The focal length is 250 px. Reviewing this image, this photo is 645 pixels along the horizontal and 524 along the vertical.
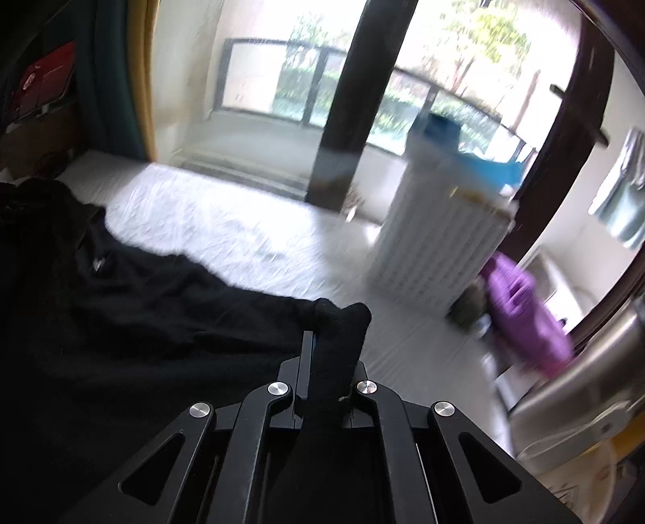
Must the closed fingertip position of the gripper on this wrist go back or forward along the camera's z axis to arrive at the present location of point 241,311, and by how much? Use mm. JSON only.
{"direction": "forward", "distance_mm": 37}

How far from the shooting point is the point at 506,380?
170 millimetres

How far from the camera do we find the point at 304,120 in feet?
1.04

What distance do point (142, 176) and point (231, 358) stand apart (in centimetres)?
31.4

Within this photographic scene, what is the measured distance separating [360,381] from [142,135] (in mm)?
441

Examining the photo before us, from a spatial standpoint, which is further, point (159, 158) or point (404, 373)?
point (159, 158)

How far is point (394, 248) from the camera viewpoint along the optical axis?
0.20 m

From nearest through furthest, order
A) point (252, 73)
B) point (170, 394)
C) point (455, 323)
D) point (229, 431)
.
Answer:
point (229, 431) < point (170, 394) < point (455, 323) < point (252, 73)

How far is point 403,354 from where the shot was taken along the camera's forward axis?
18.2cm

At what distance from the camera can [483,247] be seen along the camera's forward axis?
167 millimetres

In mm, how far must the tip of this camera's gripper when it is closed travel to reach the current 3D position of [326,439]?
63

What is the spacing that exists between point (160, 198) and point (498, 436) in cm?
43.3

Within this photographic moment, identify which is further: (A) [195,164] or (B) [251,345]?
(A) [195,164]

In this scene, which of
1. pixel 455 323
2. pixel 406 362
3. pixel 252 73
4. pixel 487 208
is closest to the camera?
pixel 487 208

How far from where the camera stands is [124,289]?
0.15m

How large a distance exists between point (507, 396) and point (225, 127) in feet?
1.73

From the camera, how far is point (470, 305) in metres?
0.21

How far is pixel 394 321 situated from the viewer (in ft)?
0.67

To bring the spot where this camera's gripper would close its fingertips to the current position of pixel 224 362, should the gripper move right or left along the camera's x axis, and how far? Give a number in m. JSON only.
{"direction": "left", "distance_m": 0.060}

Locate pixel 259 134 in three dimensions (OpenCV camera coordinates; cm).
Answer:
(-9.8, -23.2, 34.6)

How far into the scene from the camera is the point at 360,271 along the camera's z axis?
0.24 meters

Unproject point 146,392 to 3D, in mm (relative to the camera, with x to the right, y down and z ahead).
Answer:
(-102, 68, 108)

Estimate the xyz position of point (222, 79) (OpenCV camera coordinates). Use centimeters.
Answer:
(-15.4, -31.3, 27.8)

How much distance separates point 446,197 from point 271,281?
152 millimetres

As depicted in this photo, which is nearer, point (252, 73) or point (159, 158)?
point (252, 73)

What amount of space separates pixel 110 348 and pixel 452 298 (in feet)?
0.92

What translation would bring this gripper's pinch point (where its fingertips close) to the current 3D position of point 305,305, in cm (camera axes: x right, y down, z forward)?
(-1.1, -1.6, 4.9)
